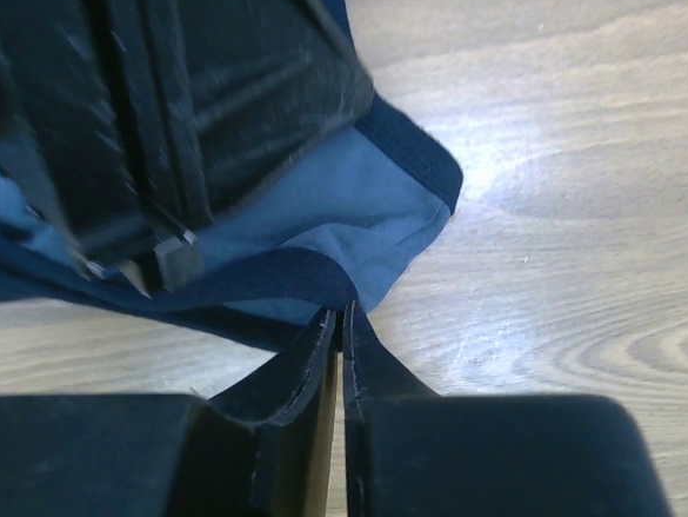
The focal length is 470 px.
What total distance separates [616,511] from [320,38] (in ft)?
0.39

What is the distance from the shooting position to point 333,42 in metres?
0.12

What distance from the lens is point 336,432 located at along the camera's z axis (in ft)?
0.14

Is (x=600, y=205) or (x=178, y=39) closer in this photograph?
(x=178, y=39)

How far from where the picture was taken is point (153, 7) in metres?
0.07

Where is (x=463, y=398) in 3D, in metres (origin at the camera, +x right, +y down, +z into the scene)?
(0.009, 0.010, 0.034)

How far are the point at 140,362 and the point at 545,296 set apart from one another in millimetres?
160

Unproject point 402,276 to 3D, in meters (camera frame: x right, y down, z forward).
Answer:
(0.023, 0.007, 0.179)

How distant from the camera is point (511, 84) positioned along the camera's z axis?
0.17 meters

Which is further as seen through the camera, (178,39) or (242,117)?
(242,117)

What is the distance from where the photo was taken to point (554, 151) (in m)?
0.17

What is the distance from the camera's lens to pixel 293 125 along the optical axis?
12.5 centimetres

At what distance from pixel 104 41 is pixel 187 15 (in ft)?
0.08

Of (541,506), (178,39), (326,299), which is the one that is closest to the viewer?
(541,506)

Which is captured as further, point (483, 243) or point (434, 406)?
point (483, 243)

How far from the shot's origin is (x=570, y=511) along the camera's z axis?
29 millimetres

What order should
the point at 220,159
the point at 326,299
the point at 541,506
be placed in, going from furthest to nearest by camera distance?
the point at 326,299 > the point at 220,159 > the point at 541,506

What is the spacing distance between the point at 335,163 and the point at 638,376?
0.15 meters

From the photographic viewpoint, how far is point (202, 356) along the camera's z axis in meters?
0.18

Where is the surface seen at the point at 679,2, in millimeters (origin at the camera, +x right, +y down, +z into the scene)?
(127, -97, 170)

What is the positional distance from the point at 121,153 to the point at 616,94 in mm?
179

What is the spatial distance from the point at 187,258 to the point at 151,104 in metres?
0.03

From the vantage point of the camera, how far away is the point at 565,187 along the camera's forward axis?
0.578ft
